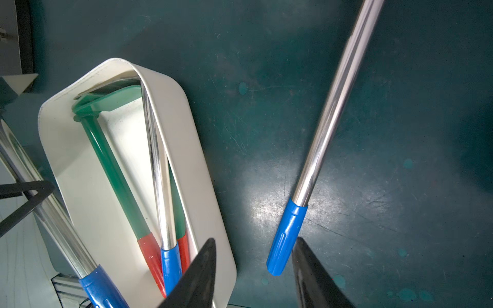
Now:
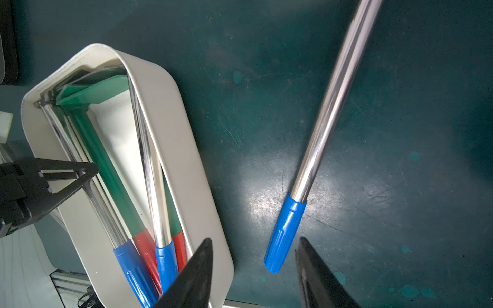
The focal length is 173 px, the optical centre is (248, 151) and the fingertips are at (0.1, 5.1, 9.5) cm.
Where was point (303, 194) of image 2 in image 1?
[305, 199]
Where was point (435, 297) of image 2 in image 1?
[432, 301]
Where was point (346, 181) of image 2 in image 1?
[345, 187]
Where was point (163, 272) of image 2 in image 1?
[168, 274]
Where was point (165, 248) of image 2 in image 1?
[170, 250]
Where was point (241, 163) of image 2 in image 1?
[245, 168]
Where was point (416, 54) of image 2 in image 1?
[408, 70]
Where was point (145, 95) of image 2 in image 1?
[158, 104]
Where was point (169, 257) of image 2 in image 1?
[174, 259]
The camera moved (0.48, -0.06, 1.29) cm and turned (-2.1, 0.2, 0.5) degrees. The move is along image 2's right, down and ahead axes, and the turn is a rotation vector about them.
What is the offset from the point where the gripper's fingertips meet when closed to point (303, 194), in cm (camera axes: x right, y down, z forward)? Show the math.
In image 1: (305, 199)
Lens distortion: small
Corrected for the turn = (305, 199) rotated by (2.1, -0.2, -0.5) degrees = (304, 192)
Shift in y = 192 - 194 = -2 px, too small to triangulate
Estimated depth: about 20.3 cm
Right of the camera: about 6.4 cm
Down from the camera: about 4.7 cm
Offset = (right, down, depth) - fingertips = (6.4, 4.7, 20.3) - (0.1, 5.1, 9.5) = (6.3, -0.4, 10.8) cm
Between the fingers? no
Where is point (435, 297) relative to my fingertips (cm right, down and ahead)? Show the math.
In image 1: (432, 301)
Lens distortion: small
Corrected for the turn = (432, 301) rotated by (2.1, -0.2, -0.5) degrees = (426, 288)
Shift in x = 426 - 435 = -9 px, too small to triangulate
Estimated depth: about 19.7 cm
Right of the camera: about 21.2 cm
Down from the camera: about 15.6 cm
Offset = (right, down, depth) - fingertips = (21.2, 15.6, 19.7) - (0.1, 5.1, 9.5) = (21.1, 10.5, 10.2) cm
Between the fingers? no
